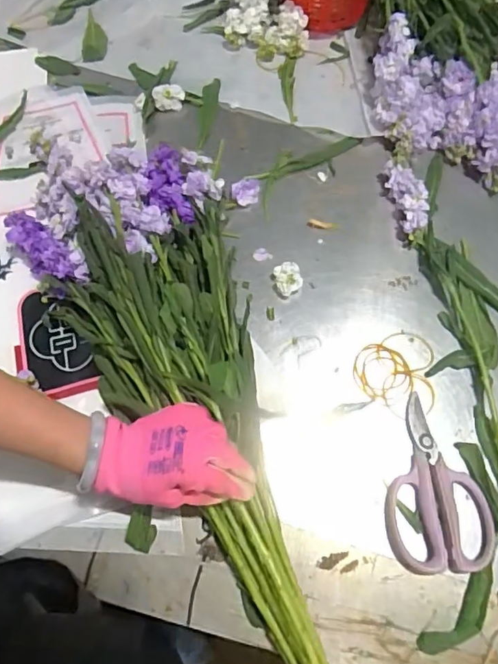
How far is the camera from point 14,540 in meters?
0.481

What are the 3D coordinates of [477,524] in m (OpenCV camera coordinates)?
(0.207, 0.173, 0.489)

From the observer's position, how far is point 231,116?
67.1 cm

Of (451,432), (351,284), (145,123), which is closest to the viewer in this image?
(451,432)

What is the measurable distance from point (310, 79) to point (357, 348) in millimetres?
394

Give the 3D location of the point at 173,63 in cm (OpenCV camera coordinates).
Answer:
(-10.5, -37.7, 68.4)

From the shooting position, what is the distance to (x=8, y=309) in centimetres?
57.2

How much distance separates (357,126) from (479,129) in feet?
0.477

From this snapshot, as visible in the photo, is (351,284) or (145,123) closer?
(351,284)

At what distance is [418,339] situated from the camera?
559 mm

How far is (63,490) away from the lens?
19.73 inches

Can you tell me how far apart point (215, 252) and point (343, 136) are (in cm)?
24.6

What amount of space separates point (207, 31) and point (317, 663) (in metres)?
0.778

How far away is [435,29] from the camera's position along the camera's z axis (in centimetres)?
65.4

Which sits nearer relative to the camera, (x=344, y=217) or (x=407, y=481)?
(x=407, y=481)

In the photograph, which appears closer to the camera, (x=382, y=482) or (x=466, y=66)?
(x=382, y=482)

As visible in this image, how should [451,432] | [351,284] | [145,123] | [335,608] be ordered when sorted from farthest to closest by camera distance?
[145,123]
[351,284]
[451,432]
[335,608]

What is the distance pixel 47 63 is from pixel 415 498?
731 millimetres

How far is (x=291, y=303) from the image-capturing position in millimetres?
580

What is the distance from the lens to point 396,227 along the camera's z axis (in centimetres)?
60.7

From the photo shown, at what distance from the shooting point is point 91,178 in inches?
22.41

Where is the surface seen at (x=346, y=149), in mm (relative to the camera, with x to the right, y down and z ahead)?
(126, -239, 650)

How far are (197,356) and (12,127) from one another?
41.6 cm
